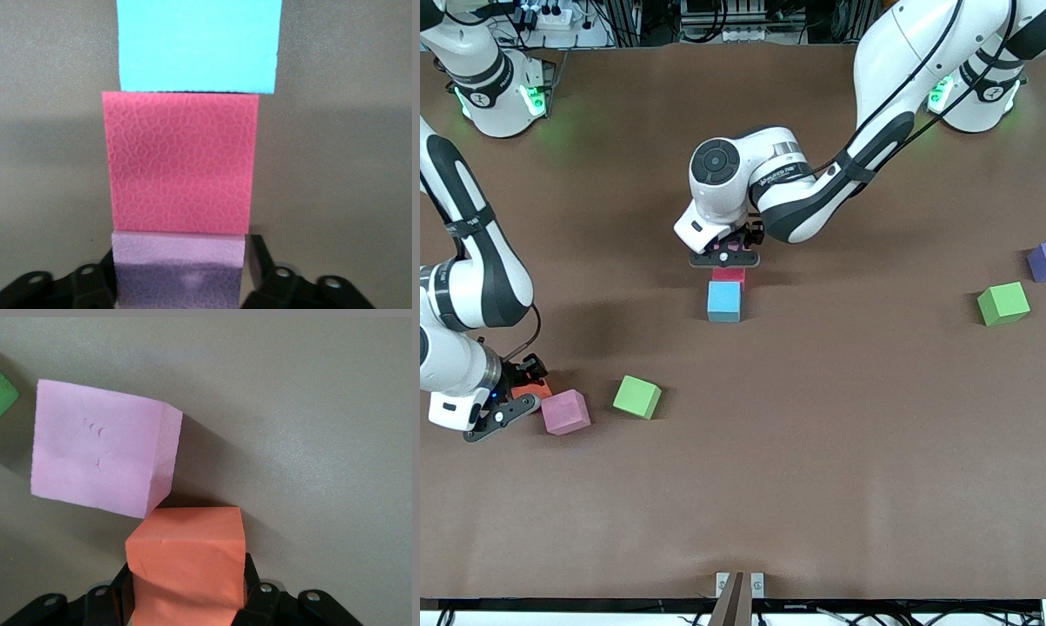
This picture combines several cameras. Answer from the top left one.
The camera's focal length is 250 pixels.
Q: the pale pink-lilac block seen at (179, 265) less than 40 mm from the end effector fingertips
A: No.
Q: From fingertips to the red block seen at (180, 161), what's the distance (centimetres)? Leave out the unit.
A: 9.0
